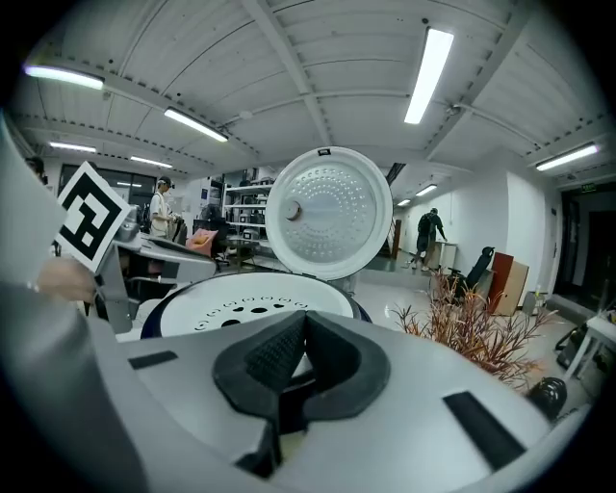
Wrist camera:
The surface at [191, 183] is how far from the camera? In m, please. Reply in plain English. Roughly 4.15 metres from the viewpoint.
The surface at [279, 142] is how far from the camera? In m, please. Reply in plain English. It's roughly 2.84 metres from the lens.
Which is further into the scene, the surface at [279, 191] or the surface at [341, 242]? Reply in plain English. The surface at [279, 191] is further away.
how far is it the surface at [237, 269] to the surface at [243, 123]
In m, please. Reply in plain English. Close to 2.94 metres.
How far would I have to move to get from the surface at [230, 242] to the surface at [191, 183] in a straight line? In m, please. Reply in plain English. About 3.51 metres, straight-line.
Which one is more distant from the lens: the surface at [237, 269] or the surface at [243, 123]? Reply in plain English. My answer is the surface at [237, 269].
